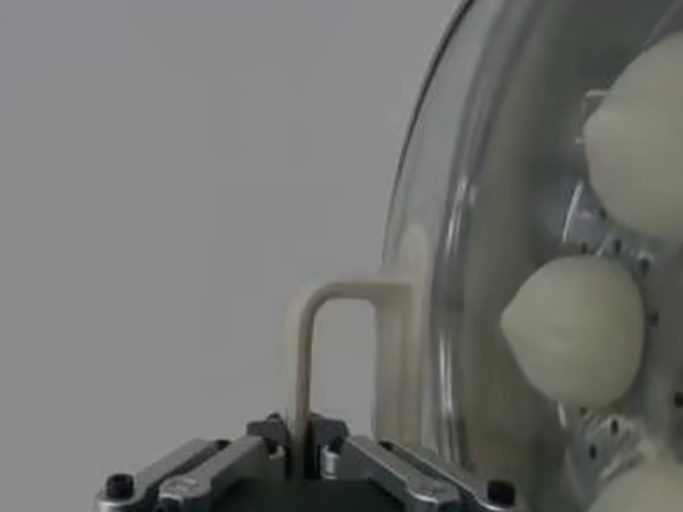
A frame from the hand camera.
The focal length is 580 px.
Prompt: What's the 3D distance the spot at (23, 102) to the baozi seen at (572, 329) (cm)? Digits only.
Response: 44.1

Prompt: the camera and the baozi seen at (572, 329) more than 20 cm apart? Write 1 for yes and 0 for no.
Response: 1

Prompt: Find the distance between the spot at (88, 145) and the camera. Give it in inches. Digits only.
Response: 18.2

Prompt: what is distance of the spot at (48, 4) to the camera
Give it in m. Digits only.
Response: 0.458

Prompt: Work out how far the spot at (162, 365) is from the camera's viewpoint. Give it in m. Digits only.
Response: 0.483

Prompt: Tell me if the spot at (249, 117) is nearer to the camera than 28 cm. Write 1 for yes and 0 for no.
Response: 0

